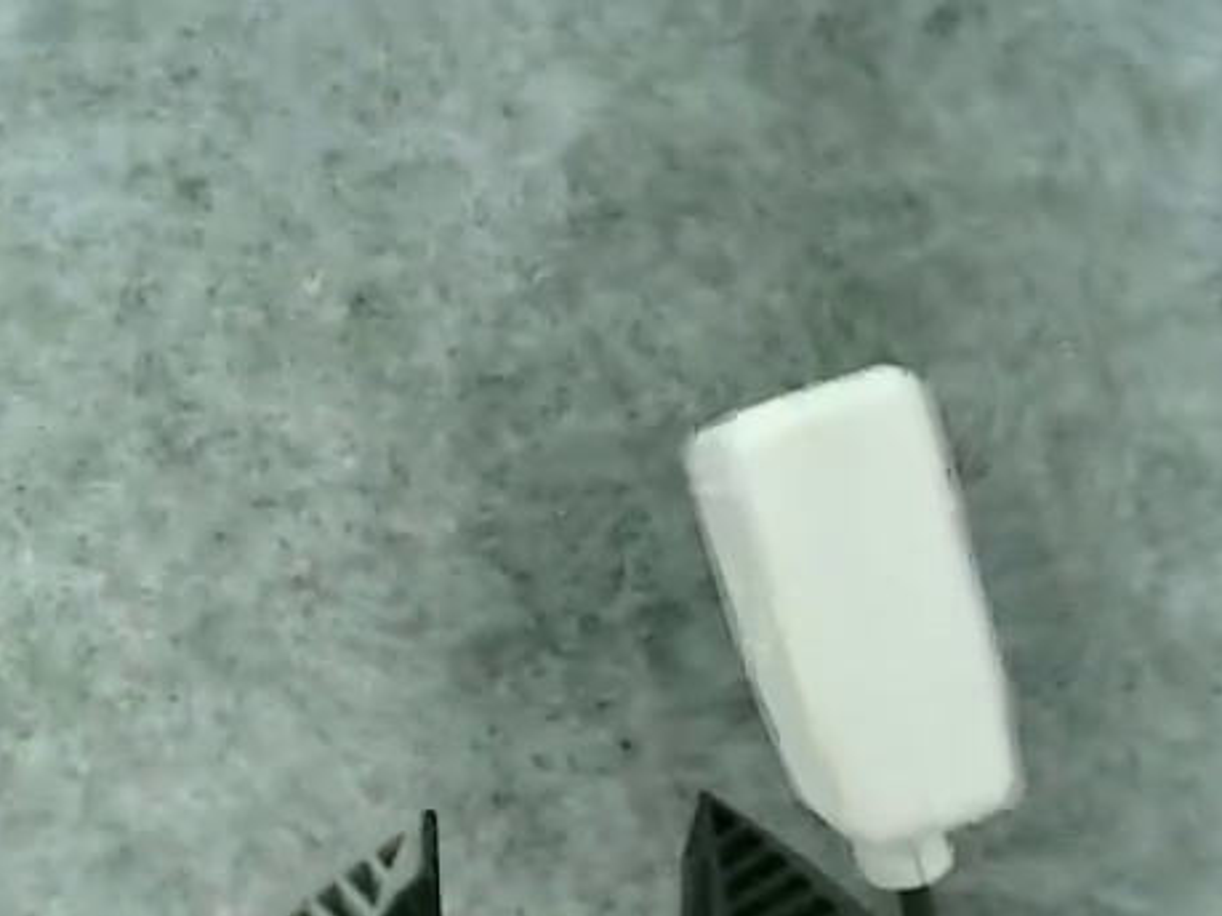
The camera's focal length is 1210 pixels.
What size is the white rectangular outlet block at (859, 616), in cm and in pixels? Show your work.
Actual span ≈ 5.4 cm
Edge pixels: (796, 393), (935, 880)
Span in the image = √((935 − 796)² + (880 − 393)²) = 506 px
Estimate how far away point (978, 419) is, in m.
0.143
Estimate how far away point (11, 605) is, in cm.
13.5
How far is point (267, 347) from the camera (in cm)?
13.6
